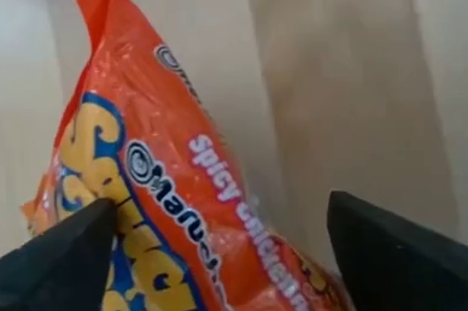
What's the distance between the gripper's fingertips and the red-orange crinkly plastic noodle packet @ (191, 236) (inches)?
Distance is 0.7 in.
